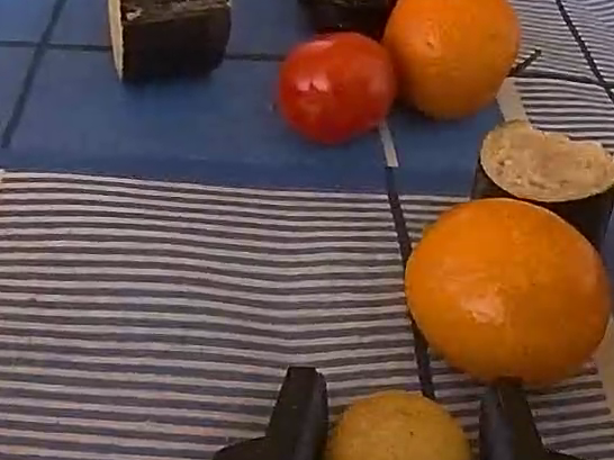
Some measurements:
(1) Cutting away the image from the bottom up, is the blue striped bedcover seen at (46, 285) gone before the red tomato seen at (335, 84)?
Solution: Yes.
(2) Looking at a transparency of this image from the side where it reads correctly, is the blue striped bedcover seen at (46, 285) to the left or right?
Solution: Left.
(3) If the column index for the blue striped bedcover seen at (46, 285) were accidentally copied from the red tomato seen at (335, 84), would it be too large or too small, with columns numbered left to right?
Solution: Too large.
